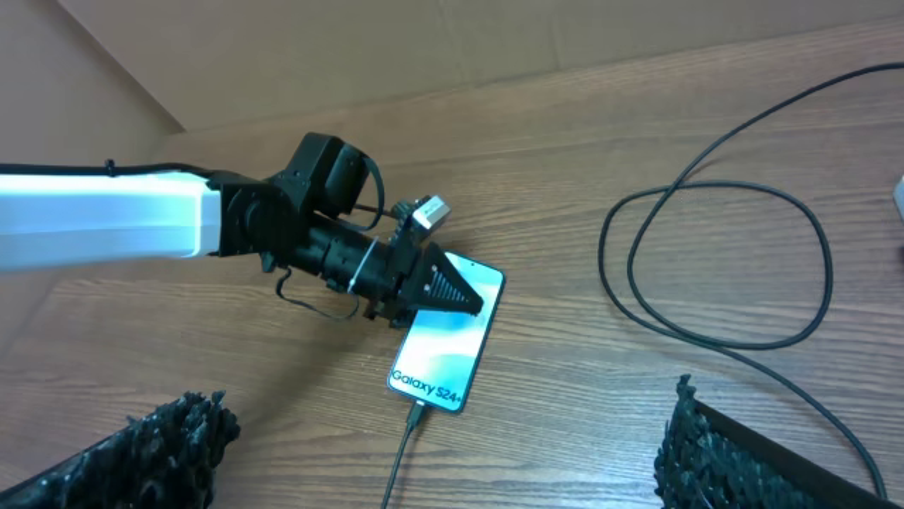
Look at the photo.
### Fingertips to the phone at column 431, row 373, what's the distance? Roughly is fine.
15 inches

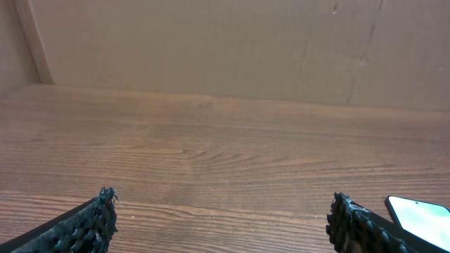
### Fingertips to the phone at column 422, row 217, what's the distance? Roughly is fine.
13 inches

